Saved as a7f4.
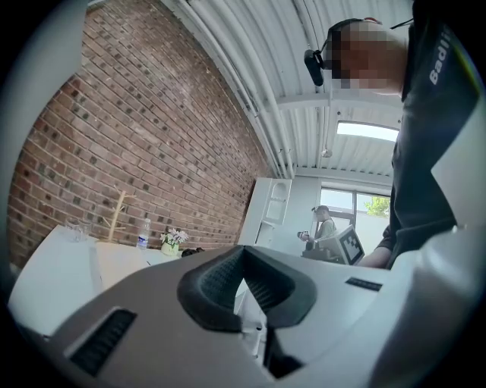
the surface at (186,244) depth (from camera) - 92.5 centimetres.
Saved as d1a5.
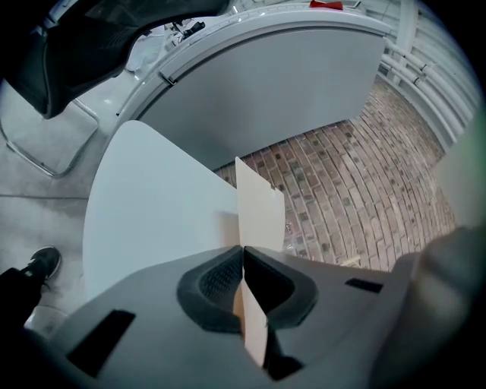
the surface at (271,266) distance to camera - 7.2 centimetres.
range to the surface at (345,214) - 44.7 centimetres.
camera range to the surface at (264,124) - 46.5 centimetres.
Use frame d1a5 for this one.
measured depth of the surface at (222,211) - 16.3 centimetres.
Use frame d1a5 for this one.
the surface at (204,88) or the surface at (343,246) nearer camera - The surface at (204,88).
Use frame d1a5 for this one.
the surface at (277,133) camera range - 54.1 centimetres.
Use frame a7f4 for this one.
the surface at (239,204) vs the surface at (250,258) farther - The surface at (239,204).
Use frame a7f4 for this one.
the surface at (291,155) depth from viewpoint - 242.9 centimetres.
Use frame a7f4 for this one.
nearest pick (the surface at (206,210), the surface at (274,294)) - The surface at (274,294).
